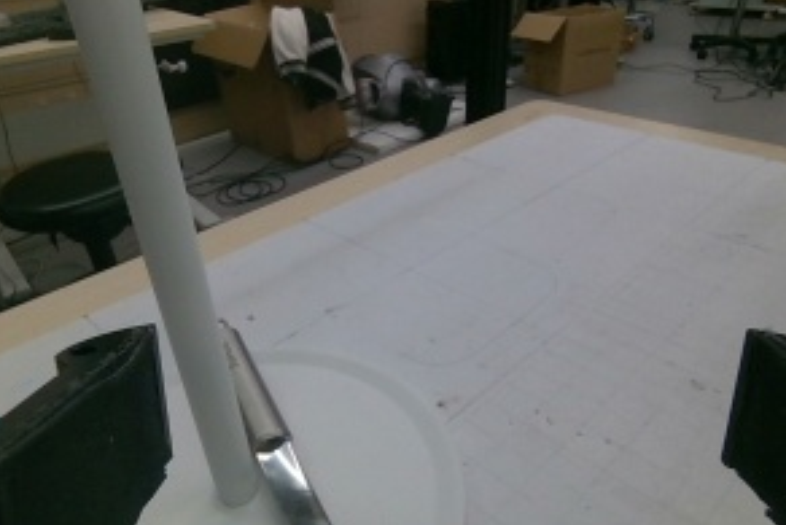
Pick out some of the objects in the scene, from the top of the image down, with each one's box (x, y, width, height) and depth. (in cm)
cardboard box: [511, 5, 113, 89]; 288.0 cm
black and white cloth: [269, 8, 86, 100]; 207.0 cm

